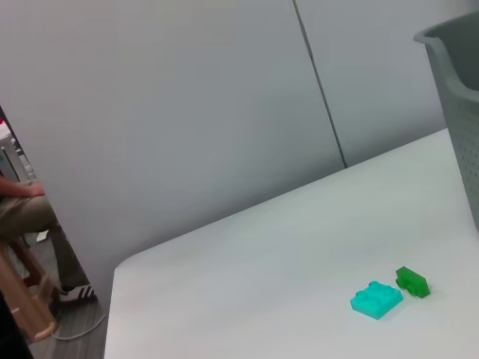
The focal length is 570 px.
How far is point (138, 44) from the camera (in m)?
0.77
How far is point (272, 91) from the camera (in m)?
0.83
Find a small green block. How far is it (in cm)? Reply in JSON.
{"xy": [413, 281], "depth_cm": 48.6}
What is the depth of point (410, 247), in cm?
56.8
